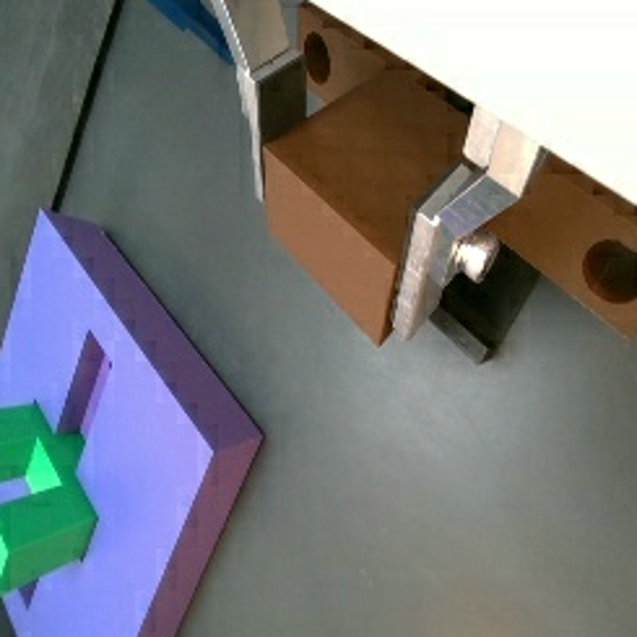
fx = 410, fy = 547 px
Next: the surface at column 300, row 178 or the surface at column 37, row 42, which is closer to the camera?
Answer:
surface at column 300, row 178
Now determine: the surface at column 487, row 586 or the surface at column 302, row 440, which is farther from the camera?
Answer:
surface at column 302, row 440
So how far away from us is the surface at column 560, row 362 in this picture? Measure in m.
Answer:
0.202
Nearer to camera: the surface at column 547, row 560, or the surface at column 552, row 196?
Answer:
surface at column 552, row 196
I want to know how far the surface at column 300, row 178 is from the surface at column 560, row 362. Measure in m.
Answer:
0.148
